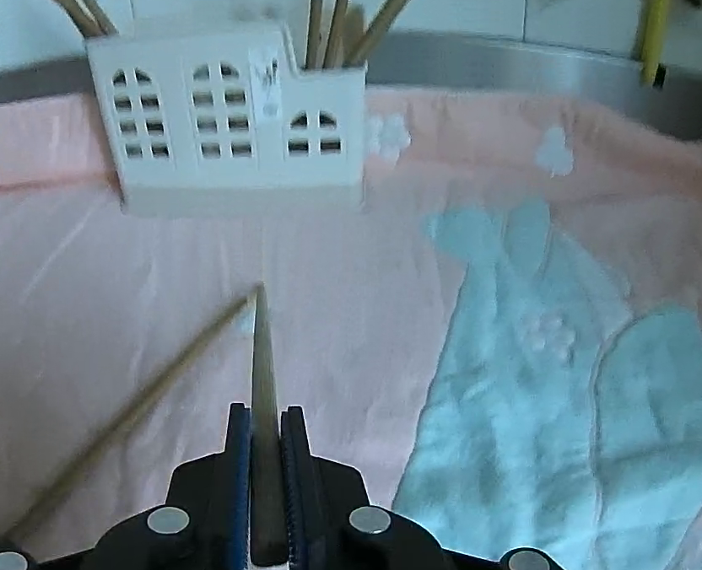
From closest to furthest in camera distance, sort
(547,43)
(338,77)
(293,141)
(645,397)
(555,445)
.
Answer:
(555,445) → (645,397) → (338,77) → (293,141) → (547,43)

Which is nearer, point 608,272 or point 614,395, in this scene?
point 614,395

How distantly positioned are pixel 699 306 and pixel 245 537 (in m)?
0.344

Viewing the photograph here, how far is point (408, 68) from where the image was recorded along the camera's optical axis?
39.3 cm

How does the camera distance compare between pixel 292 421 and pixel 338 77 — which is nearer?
pixel 292 421

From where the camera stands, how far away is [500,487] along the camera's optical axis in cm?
20.8

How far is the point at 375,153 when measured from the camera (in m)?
0.419

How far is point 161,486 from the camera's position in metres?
0.204

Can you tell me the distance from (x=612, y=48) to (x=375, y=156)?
9.75 inches

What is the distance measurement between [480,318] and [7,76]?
46.2 centimetres

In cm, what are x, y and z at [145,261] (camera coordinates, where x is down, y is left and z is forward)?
(-1.6, 13.8, 33.2)

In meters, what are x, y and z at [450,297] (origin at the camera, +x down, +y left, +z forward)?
(0.007, -0.060, 0.313)

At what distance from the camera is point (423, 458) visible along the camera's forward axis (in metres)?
0.223

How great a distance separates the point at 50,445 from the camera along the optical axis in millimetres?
213

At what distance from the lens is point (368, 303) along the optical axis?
30.6 cm

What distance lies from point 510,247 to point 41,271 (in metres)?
0.332

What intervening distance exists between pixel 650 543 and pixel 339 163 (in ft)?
0.997

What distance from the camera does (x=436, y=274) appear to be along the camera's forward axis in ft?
1.079

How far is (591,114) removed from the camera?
39.3cm

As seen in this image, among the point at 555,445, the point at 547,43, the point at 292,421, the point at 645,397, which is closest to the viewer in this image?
the point at 292,421

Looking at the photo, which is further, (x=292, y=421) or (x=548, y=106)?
(x=548, y=106)

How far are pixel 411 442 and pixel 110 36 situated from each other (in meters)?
0.311

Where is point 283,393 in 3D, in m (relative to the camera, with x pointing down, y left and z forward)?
(0.053, 0.033, 0.250)
